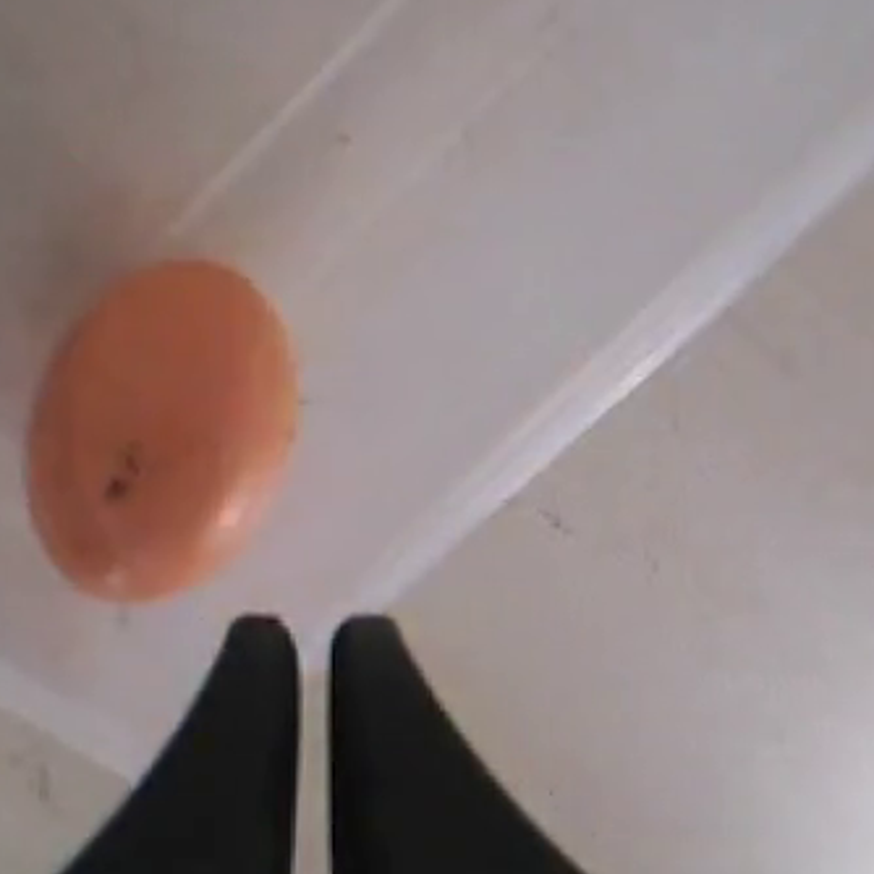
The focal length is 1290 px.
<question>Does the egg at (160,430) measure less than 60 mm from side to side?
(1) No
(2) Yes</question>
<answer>(2)</answer>
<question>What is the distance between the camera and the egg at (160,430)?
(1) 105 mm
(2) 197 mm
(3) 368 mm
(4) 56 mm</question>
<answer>(2)</answer>
